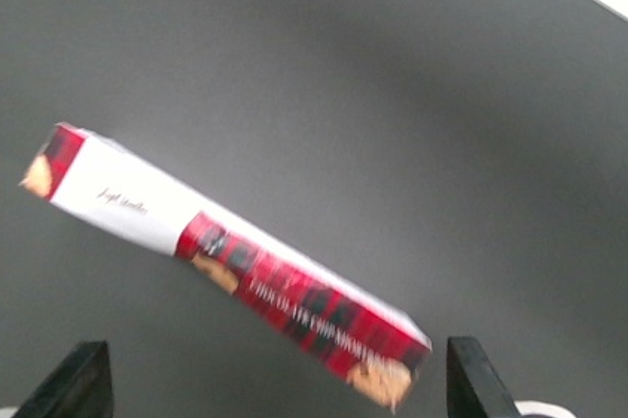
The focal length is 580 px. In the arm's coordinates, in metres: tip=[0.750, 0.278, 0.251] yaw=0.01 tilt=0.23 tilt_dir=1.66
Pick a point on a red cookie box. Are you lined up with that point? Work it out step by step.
Red cookie box: at (228, 264)
Spot straight below the gripper: (299, 268)
Offset right in the image: about -0.040 m
Offset up in the image: about 0.003 m
Image right, in the arm's axes = (cos(yaw), sin(yaw)) = (cos(0.01), sin(0.01)) = (1.000, 0.010)
Image up, in the arm's axes = (-sin(yaw), cos(yaw)) = (-0.010, 1.000)
Move = offset right * image right + offset up * image up = -0.040 * (1.000, 0.010) + 0.003 * (-0.010, 1.000) = (-0.040, 0.003) m
Target = tip + move = (0.750, 0.278) + (-0.040, 0.003) = (0.710, 0.281) m
Length of the move = sqrt((-0.040)^2 + 0.003^2) = 0.040 m
Lined up (within 0.02 m)? 0.040 >= 0.02, so no
